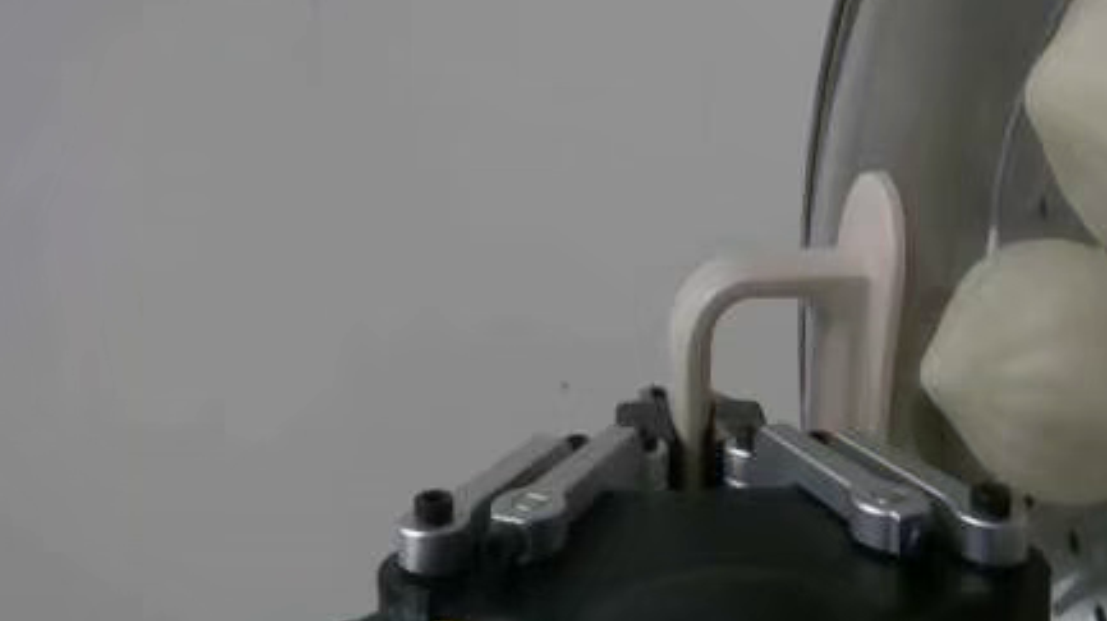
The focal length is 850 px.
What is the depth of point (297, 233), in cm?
48.2
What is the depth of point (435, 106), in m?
0.475
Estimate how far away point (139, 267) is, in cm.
48.7
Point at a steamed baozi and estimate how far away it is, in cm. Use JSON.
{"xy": [1039, 359], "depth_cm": 23.4}
